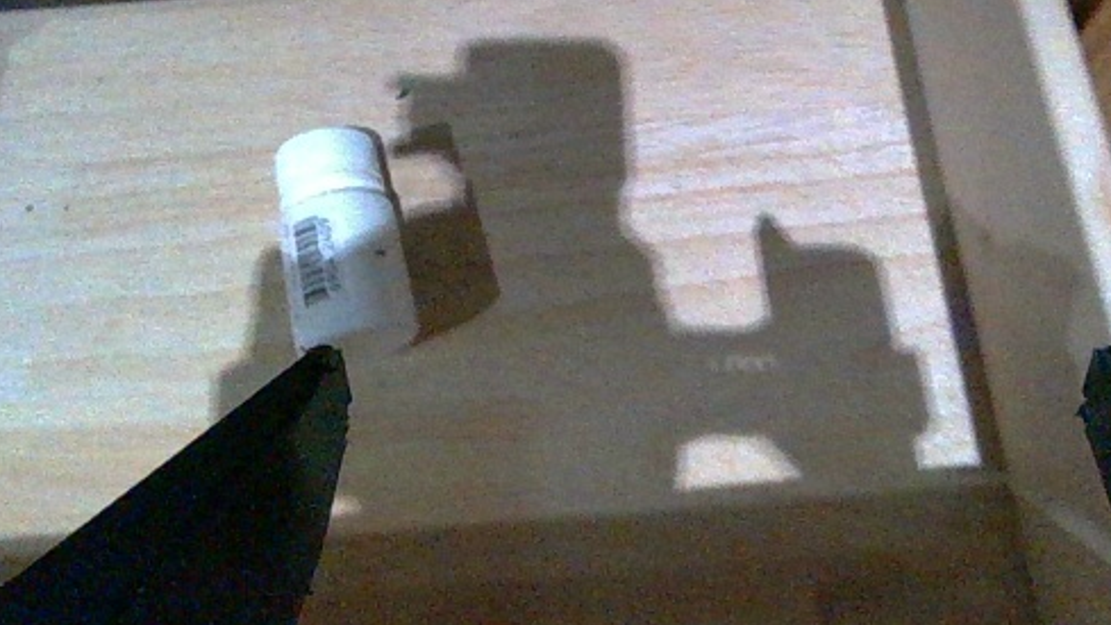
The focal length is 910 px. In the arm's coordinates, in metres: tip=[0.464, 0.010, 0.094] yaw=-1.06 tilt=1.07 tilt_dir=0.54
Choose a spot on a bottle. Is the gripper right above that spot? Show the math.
Bottle: pixel (346, 271)
Spot straight below the gripper: (697, 564)
Error right in the picture ≈ -0.084 m
Error up in the picture ≈ 0.061 m
Picture right, in the arm's axes = (cos(yaw), sin(yaw)) = (cos(-1.06), sin(-1.06)) = (0.489, -0.872)
Picture up, in the arm's axes = (-sin(yaw), cos(yaw)) = (0.872, 0.489)
Move = error right × picture right + error up × picture up = -0.084 × (0.489, -0.872) + 0.061 × (0.872, 0.489) = (0.012, 0.103) m
Goal = tip + move = (0.464, 0.010) + (0.012, 0.103) = (0.476, 0.113) m
Length of the move = √(0.012² + 0.103²) = 0.104 m
Lined up (within 0.02 m)? 0.104 ≥ 0.02, so no
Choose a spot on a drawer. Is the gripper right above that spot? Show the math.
Drawer: pixel (775, 253)
Spot straight below the gripper: (697, 564)
Error right in the picture ≈ 0.023 m
Error up in the picture ≈ 0.079 m
Picture right, in the arm's axes = (cos(yaw), sin(yaw)) = (cos(-1.06), sin(-1.06)) = (0.489, -0.872)
Picture up, in the arm's axes = (-sin(yaw), cos(yaw)) = (0.872, 0.489)
Move = error right × picture right + error up × picture up = 0.023 × (0.489, -0.872) + 0.079 × (0.872, 0.489) = (0.080, 0.019) m
Goal = tip + move = (0.464, 0.010) + (0.080, 0.019) = (0.544, 0.029) m
Length of the move = √(0.080² + 0.019²) = 0.082 m
Lined up (within 0.02 m)? 0.082 ≥ 0.02, so no
